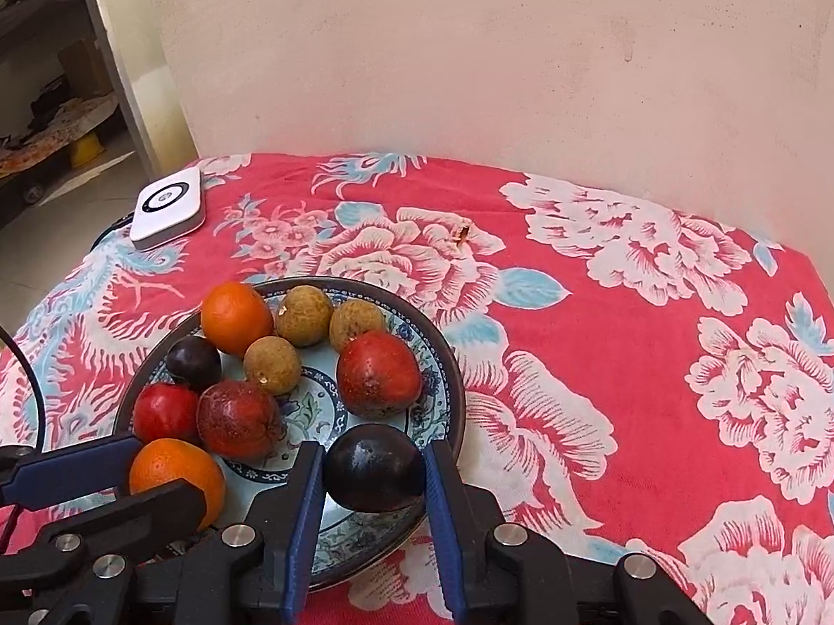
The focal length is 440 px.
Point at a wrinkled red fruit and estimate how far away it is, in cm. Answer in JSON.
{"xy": [377, 369], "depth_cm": 15.2}
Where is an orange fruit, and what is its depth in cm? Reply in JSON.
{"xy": [166, 458], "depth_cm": 12.9}
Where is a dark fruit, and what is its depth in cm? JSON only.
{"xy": [374, 467], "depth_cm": 11.1}
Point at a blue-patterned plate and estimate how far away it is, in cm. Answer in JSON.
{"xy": [350, 540], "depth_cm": 13.4}
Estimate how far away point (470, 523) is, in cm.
8.4
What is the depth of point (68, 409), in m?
0.19
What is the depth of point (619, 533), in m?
0.13
